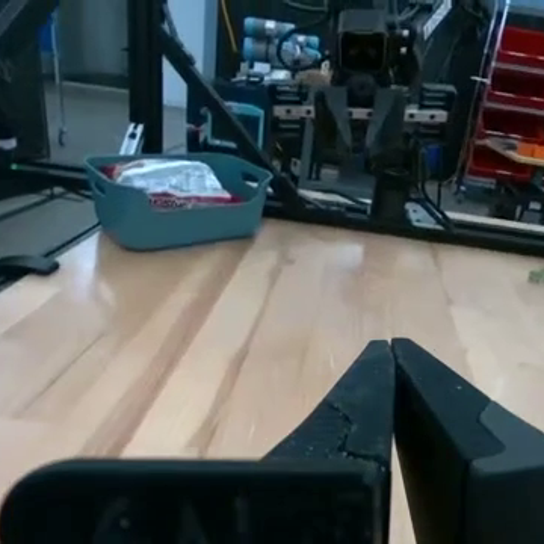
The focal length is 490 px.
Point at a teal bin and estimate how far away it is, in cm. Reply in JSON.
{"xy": [179, 219], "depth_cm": 54.9}
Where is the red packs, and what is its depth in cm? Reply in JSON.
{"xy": [173, 180], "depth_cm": 56.2}
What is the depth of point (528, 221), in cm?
286.9
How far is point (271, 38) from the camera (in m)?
2.591
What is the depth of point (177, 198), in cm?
54.9
